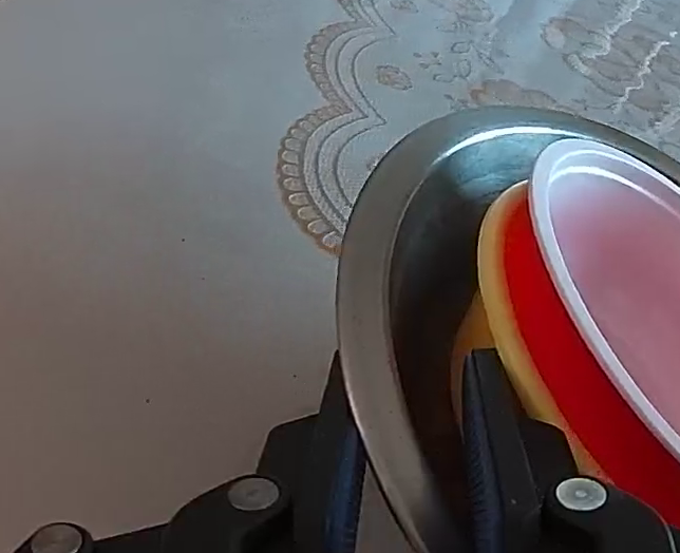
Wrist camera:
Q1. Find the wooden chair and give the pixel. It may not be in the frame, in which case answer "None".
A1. None

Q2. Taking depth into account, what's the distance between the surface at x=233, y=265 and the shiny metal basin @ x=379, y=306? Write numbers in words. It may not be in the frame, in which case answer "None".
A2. eleven centimetres

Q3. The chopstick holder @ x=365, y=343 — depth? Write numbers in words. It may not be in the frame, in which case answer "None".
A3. None

